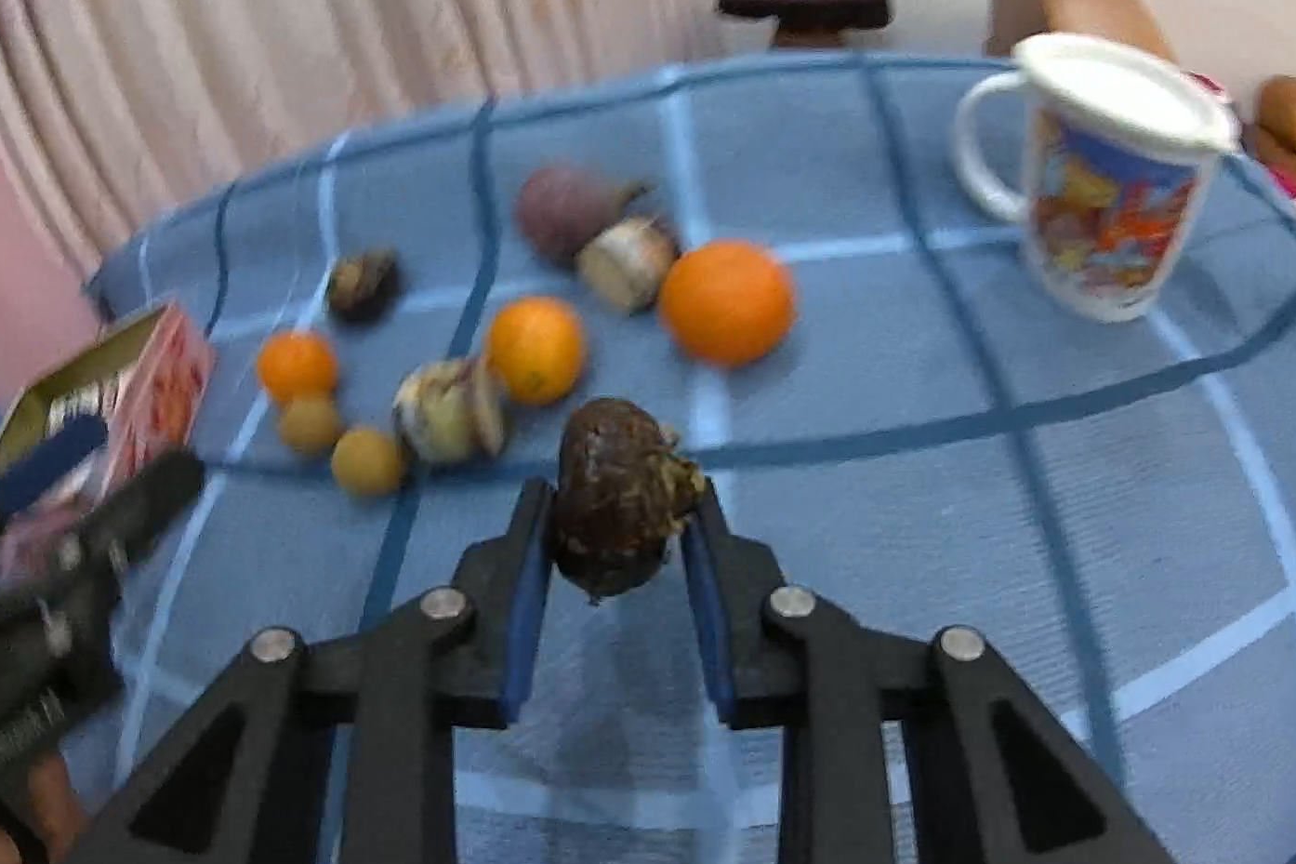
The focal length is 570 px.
Q1. What would the dark brown fruit measure tip to tip? Give it in centimetres.
A1. 3.6 centimetres end to end.

Q2. What does the dark brown fruit measure across? Give it in centimetres.
A2. My estimate is 2.5 centimetres.

Q3. Say which is more distant from the camera: the dark brown fruit or the desk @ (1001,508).
A3. The desk is farther.

